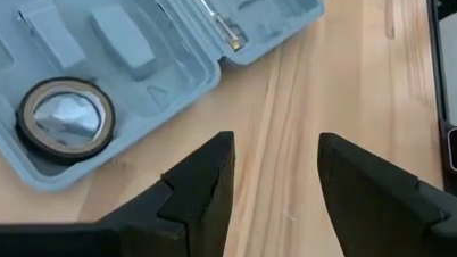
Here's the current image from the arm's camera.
Horizontal centring requires the tool case located at (x=89, y=5) to move toward the right.
the on-screen vertical direction for getting the small black tape roll to the tool case located at (x=89, y=5) is up
In the image, the sideways direction away from the small black tape roll for the gripper is right.
